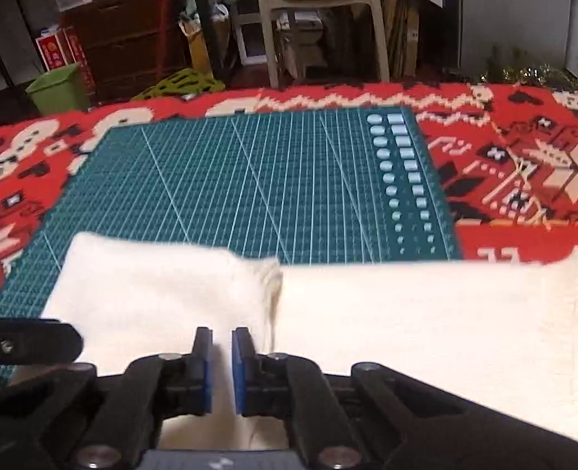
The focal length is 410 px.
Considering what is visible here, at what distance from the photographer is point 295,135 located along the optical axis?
339 mm

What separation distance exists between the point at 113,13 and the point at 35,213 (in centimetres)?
152.9

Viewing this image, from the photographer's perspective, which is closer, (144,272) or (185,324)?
(185,324)

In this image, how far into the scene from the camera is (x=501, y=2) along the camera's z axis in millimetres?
1183

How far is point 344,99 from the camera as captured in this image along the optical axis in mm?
383

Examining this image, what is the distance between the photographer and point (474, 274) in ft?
0.634

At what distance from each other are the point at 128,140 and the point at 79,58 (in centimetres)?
169.9

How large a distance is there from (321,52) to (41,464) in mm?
1689

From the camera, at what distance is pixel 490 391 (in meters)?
0.150

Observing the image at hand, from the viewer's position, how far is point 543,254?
0.220 metres

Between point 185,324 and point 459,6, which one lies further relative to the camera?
point 459,6

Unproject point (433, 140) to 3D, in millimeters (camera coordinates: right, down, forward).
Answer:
(121, -76, 317)

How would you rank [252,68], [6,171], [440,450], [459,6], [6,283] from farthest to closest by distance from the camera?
1. [252,68]
2. [459,6]
3. [6,171]
4. [6,283]
5. [440,450]

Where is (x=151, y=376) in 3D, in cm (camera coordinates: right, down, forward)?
(-3.0, 3.2, 8.6)

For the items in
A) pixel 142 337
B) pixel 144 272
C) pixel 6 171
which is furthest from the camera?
pixel 6 171

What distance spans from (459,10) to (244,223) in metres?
1.422

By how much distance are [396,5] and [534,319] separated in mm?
1502

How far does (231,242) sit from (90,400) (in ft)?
0.591

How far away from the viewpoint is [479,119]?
337 mm

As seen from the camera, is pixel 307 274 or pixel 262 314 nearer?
pixel 262 314

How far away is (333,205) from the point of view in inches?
10.55

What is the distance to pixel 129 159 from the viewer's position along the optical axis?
1.112 feet

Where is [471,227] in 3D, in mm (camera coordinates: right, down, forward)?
(117, -5, 243)
